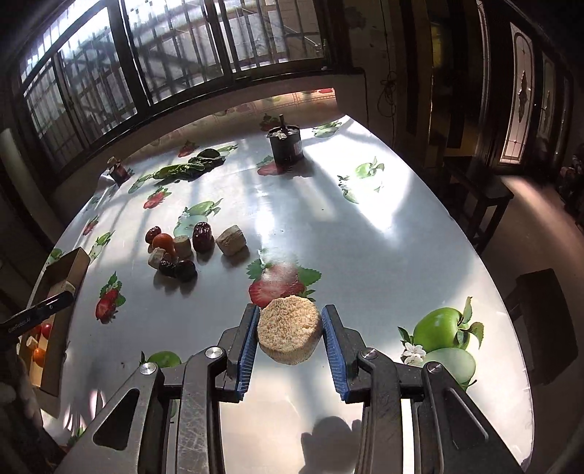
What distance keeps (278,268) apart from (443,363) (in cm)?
18.6

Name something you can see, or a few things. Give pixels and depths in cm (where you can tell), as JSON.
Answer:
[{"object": "black canister", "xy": [285, 144], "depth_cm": 36.1}, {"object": "window", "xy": [145, 55]}]

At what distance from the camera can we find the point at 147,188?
466mm

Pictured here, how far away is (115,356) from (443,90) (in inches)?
56.88

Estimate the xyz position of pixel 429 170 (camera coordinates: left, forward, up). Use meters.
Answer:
(-0.833, 1.076, 0.481)

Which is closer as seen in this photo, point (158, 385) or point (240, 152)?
point (158, 385)

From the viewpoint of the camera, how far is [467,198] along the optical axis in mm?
1041

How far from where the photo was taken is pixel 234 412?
0.477 ft

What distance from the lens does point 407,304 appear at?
178 mm

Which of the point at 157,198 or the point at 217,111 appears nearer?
the point at 157,198

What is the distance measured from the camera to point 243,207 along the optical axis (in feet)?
1.053

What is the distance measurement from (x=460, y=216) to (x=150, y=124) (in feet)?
6.636

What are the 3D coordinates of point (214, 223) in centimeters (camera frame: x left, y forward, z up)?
(10.7, 31.0, 4.1)

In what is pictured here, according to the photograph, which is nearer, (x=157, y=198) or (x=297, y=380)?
(x=297, y=380)

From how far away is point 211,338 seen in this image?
194 millimetres

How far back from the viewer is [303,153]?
40.1 centimetres

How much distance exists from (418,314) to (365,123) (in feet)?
4.463

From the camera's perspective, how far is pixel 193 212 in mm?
342
